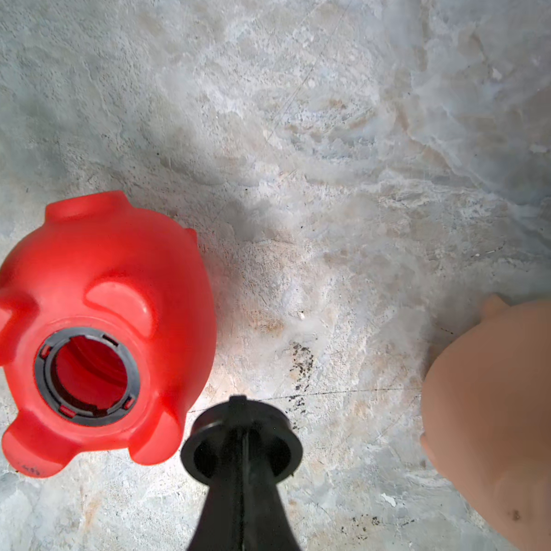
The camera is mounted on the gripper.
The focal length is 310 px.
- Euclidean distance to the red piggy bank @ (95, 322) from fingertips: 0.070 meters
